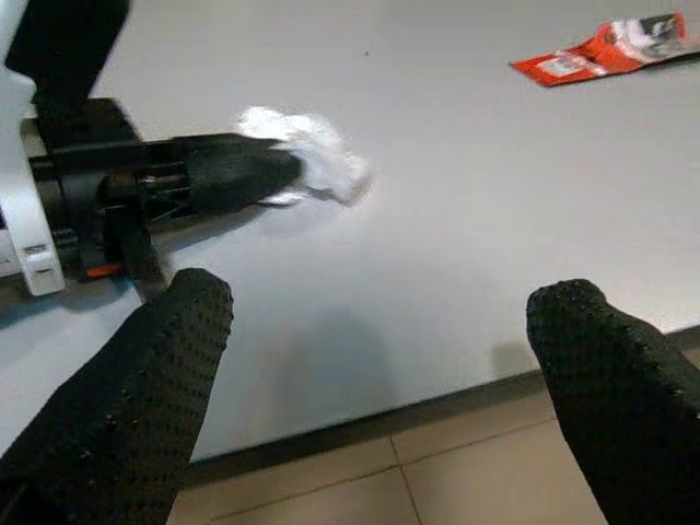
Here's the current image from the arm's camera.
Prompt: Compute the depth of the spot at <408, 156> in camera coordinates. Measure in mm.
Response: 240 mm

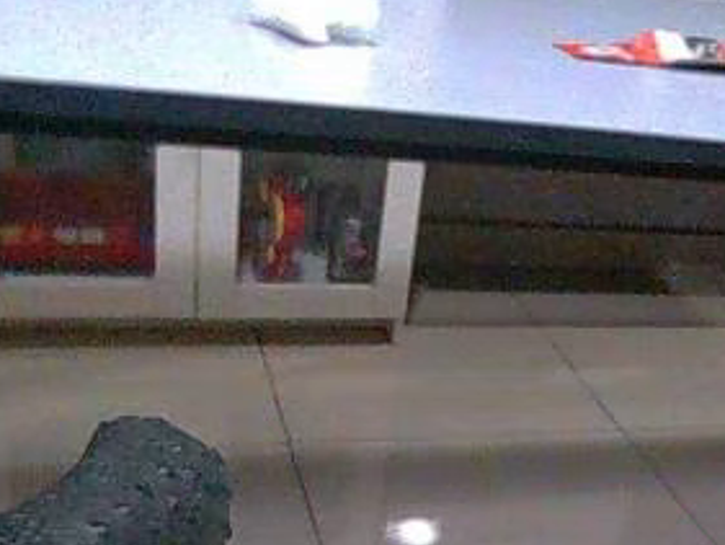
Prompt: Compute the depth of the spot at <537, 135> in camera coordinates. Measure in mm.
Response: 552 mm

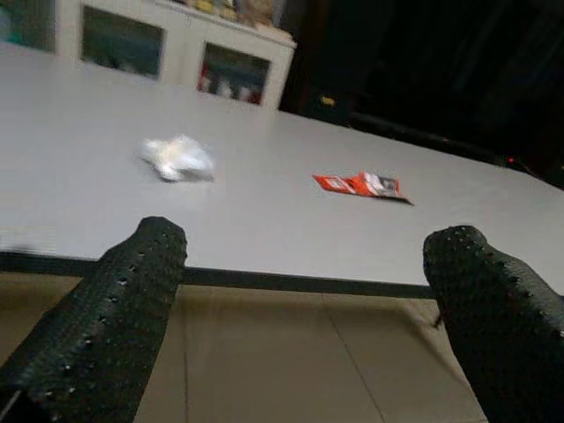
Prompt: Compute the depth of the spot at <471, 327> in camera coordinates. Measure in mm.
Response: 80 mm

